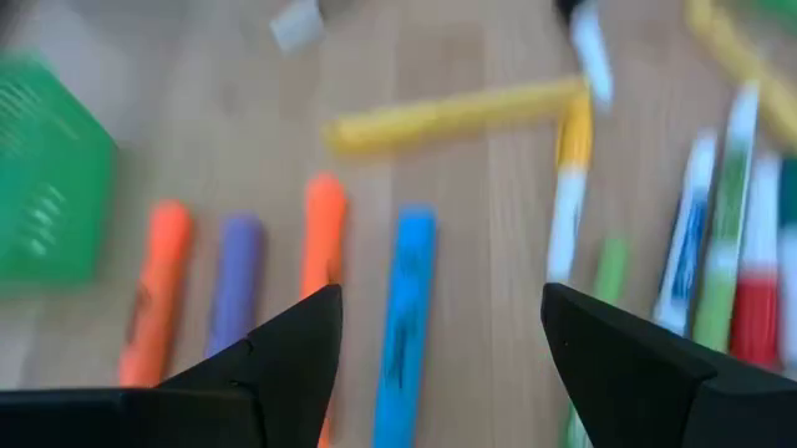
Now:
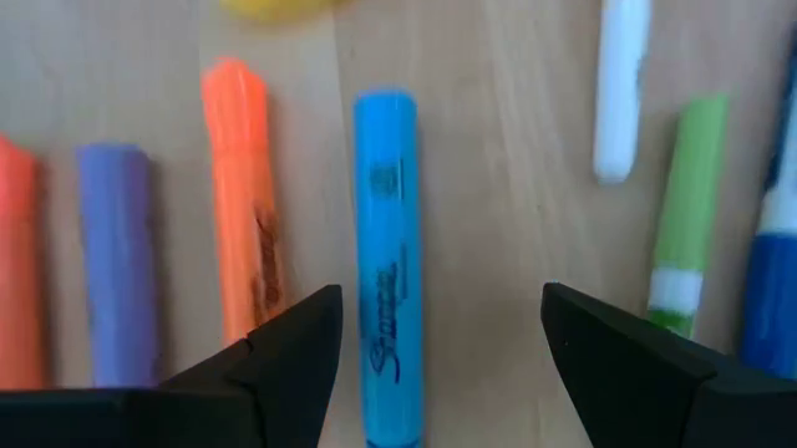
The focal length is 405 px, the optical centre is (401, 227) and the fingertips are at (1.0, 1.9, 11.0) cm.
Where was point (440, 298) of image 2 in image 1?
[437, 350]
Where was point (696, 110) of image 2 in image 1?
[610, 242]
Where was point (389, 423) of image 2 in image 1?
[391, 430]
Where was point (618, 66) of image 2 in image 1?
[565, 211]
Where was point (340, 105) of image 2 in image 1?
[389, 215]
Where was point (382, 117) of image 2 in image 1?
[415, 224]
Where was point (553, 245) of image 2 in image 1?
[516, 323]
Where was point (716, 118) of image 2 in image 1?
[621, 248]
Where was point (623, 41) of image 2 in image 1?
[569, 196]
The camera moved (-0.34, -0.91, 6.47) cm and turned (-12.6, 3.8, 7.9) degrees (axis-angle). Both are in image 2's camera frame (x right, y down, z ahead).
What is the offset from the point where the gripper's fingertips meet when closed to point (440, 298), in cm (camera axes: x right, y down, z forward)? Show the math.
In image 1: (437, 350)
Lens distortion: small
With the camera's turn undone = (437, 350) rotated by (12.6, -3.8, -7.9) degrees = (419, 253)
Shift in y = 253 − 298 = -45 px
Pixels from centre = 253 − 227 = 26 px
Depth = (focal length × move down − pixels from centre × move ahead) ÷ shift = (405 × (-0.91) − 26 × 6.47) ÷ (-45) = (-368.55 − 168.22) ÷ (-45) = -536.77 ÷ (-45) = 11.9 cm
Right of the camera = (x − centre x) × depth ÷ focal length = (440 − 401) × 11.9 ÷ 405 = 1.1 cm
Down from the camera = (y − centre y) × depth ÷ focal length = (298 − 227) × 11.9 ÷ 405 = 2.1 cm
Offset = (right, down, depth) − fingertips = (1.1, 2.1, 11.9) − (1.0, 1.9, 11.0) = (0.1, 0.2, 0.9) cm
Between the fingers? maybe
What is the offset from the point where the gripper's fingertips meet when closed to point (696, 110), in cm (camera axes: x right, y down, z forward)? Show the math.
In image 1: (610, 242)
Lens distortion: small
With the camera's turn undone = (610, 242) rotated by (12.6, -3.8, -7.9) degrees = (575, 126)
Shift in x = 575 − 696 = -121 px
Pixels from centre = 575 − 401 = 174 px
Depth = (focal length × move right − pixels from centre × move ahead) ÷ shift = (405 × (-0.34) − 174 × 6.47) ÷ (-121) = (-137.7 − 1125.78) ÷ (-121) = -1263.48 ÷ (-121) = 10.4 cm
Right of the camera ≈ 7.7 cm
Down from the camera ≈ -3.1 cm
Offset = (right, down, depth) − fingertips = (7.7, -3.1, 10.4) − (1.0, 1.9, 11.0) = (6.7, -5.0, -0.6) cm
Between the fingers? no
